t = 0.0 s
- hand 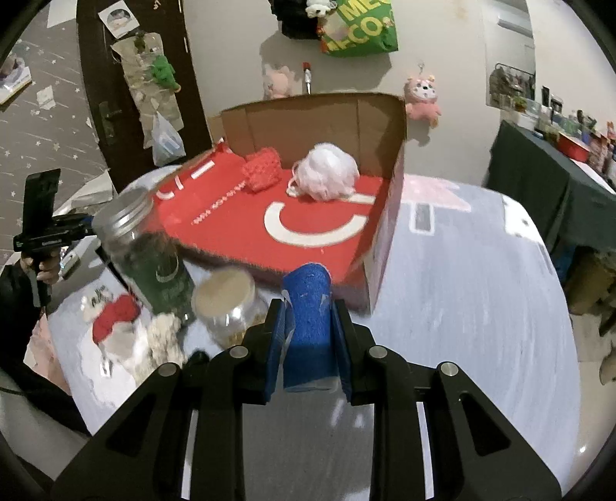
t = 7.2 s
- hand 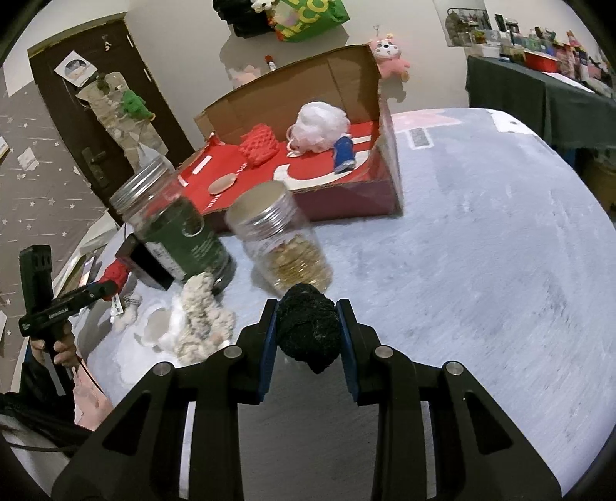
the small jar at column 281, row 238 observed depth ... 130 millimeters.
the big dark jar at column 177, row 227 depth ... 164 millimeters.
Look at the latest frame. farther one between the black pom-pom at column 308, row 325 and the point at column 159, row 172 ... The point at column 159, row 172.
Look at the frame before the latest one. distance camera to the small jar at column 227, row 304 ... 120 millimeters.
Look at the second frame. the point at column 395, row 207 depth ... 179 millimeters.
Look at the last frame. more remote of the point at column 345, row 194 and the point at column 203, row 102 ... The point at column 203, row 102.
